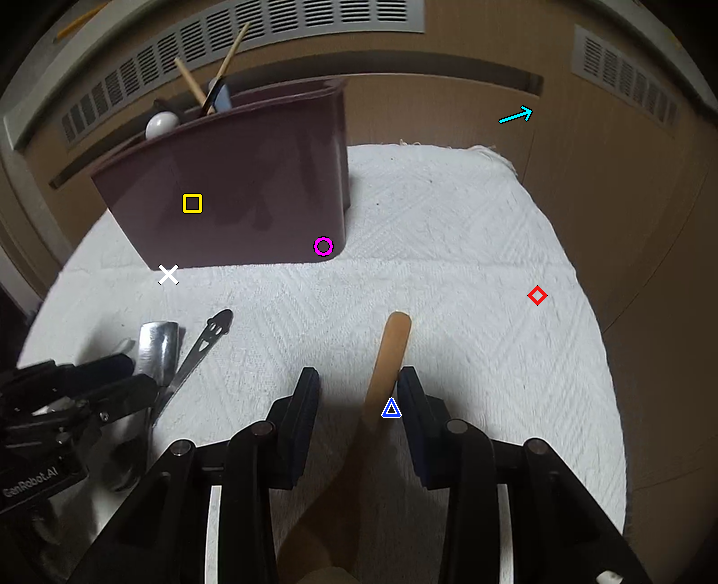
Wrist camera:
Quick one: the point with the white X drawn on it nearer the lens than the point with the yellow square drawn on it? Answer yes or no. No
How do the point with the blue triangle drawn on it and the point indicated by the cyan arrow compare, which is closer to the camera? The point with the blue triangle drawn on it
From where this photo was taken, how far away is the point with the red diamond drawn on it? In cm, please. 14.7 cm
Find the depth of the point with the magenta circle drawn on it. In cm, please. 16.8 cm
